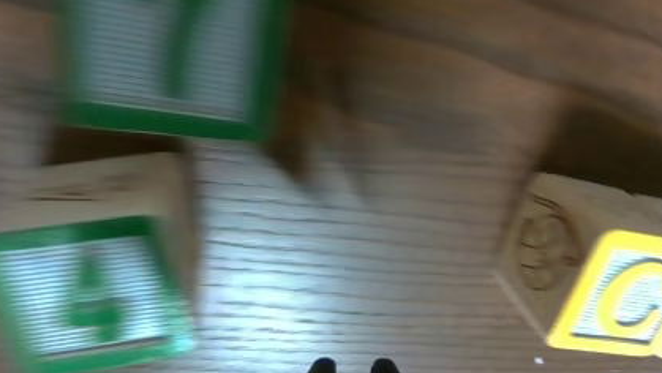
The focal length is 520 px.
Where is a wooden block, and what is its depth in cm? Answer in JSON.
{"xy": [86, 245], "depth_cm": 8.3}
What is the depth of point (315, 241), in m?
0.125
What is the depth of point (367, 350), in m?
0.142
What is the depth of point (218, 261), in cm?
12.3
